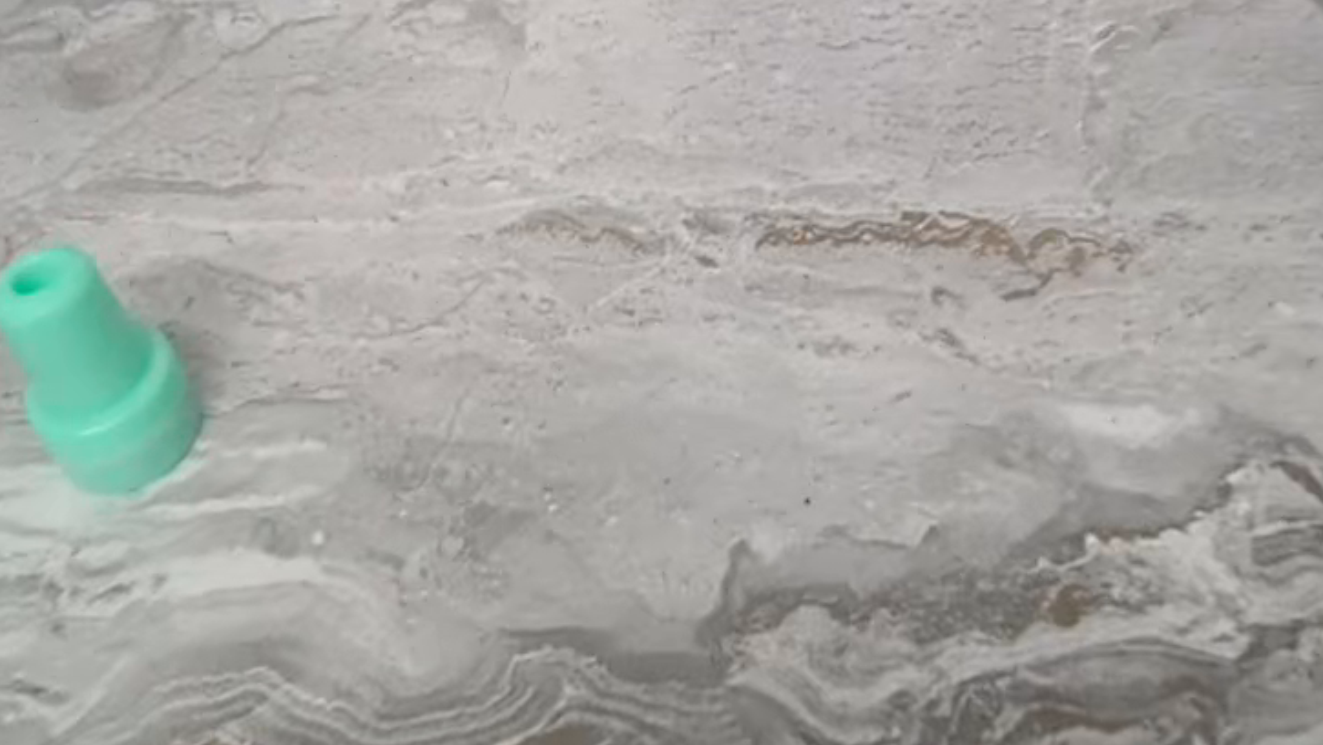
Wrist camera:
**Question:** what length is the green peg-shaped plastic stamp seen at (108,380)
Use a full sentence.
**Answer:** The maximum extent of the green peg-shaped plastic stamp seen at (108,380) is roughly 1.6 inches.

